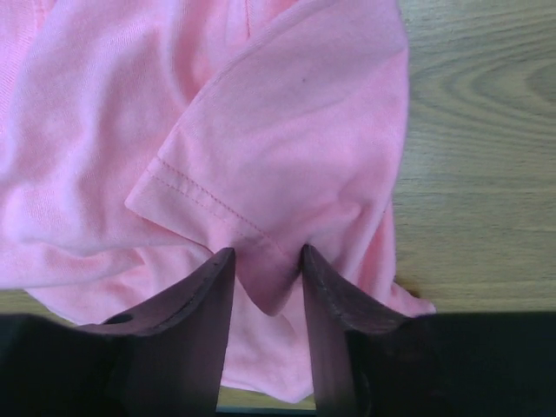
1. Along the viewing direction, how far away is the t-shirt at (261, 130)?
Its depth is about 129 mm.
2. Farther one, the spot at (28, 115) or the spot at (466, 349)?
That's the spot at (28, 115).
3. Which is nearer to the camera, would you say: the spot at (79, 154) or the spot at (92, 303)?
The spot at (79, 154) is nearer.
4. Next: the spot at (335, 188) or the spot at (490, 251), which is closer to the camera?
The spot at (335, 188) is in front.
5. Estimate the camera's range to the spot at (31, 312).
Its depth is about 190 mm.
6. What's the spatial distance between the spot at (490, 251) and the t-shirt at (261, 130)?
approx 121 mm
